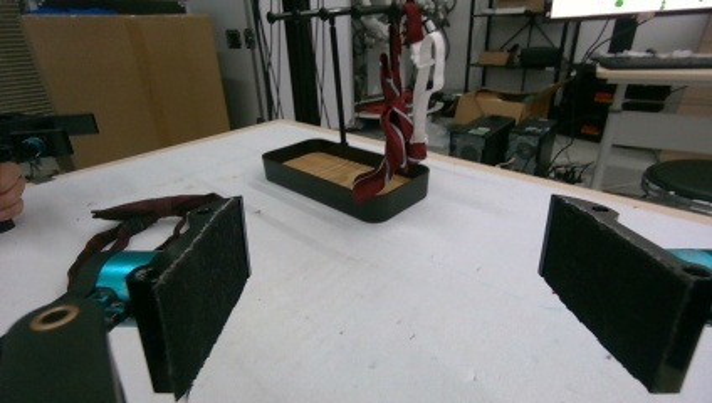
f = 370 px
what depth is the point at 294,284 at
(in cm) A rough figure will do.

28 centimetres.

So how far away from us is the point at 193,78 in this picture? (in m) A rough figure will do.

1.86 metres.

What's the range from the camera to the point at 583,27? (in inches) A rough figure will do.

103 inches.

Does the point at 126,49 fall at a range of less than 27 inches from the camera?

No.

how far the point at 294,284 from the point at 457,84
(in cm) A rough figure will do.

345 centimetres.

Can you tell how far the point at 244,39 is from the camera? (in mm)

2110 millimetres.

